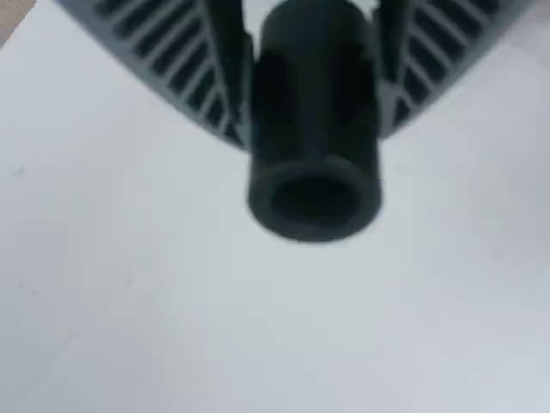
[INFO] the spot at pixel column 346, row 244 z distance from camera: 27 cm.
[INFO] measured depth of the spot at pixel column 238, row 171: 26 cm.
